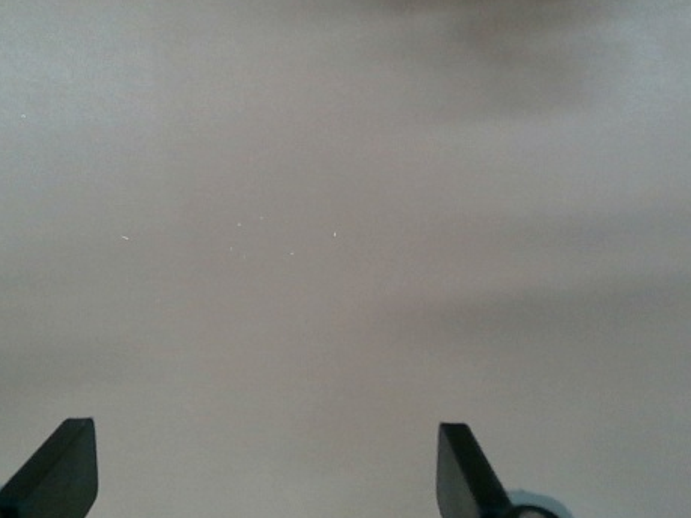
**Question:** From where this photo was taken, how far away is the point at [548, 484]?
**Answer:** 62.9 cm

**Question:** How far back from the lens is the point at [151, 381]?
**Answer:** 57.8 cm

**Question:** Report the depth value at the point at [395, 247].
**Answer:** 55.9 cm

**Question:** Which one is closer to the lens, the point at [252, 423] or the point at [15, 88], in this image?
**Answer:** the point at [15, 88]

